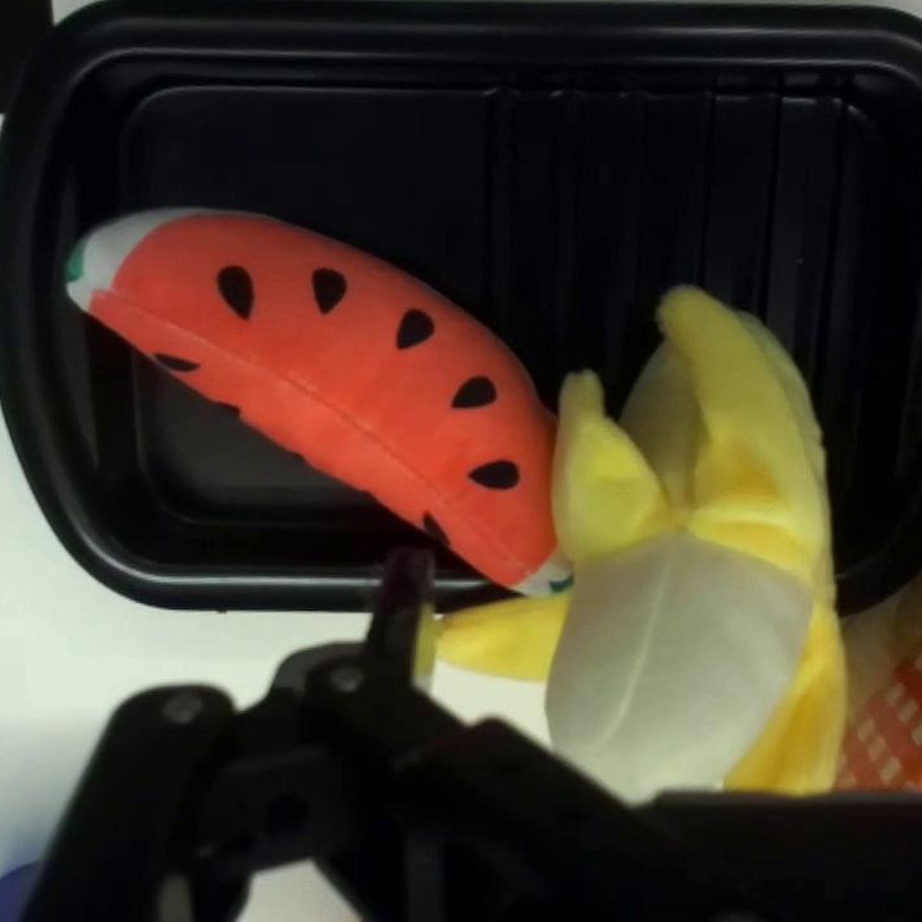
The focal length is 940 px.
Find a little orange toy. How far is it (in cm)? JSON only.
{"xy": [288, 324], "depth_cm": 21.5}
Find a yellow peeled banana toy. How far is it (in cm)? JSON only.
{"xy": [681, 651], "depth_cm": 18.4}
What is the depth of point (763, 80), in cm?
24.0
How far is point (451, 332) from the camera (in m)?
0.227
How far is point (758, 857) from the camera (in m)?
0.088
